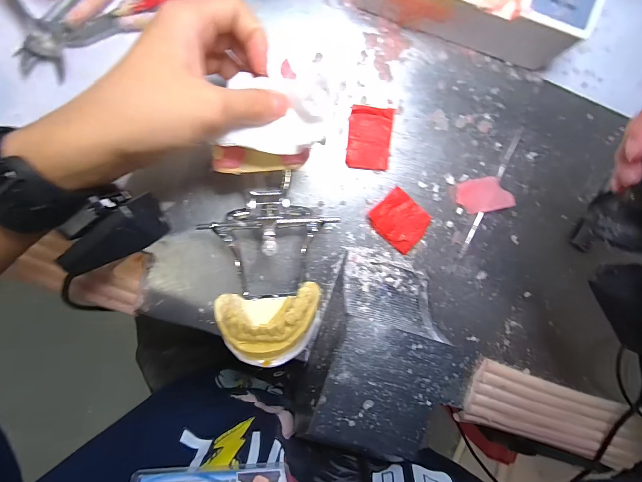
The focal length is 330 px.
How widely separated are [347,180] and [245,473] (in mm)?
242

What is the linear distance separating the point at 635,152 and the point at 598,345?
0.273 meters

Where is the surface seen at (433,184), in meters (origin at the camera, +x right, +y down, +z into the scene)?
(0.105, -0.053, 0.309)

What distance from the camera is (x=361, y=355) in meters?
0.230

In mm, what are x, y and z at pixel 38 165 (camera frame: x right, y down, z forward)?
(-141, -38, 166)

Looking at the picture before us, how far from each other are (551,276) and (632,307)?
0.333ft

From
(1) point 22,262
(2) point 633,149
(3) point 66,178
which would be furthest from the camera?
(1) point 22,262

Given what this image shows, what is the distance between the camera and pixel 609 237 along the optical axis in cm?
24.8

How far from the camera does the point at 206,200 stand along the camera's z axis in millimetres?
293

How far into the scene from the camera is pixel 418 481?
254mm

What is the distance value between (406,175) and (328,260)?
0.106m

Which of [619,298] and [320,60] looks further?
[320,60]

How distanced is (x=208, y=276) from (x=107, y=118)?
0.157 m

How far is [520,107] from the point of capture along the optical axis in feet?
1.031

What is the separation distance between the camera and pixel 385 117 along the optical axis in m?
0.293

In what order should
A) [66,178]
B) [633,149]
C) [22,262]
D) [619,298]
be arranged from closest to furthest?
[66,178], [633,149], [619,298], [22,262]

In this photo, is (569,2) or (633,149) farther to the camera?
(569,2)

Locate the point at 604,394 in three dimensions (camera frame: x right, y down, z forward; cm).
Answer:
(31.4, 17.0, 36.9)

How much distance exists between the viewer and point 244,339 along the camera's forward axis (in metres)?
0.206

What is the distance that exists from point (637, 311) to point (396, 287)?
169mm

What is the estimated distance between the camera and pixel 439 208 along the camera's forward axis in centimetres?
31.1

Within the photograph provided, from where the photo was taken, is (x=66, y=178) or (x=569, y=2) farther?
(x=569, y=2)

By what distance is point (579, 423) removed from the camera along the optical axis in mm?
348
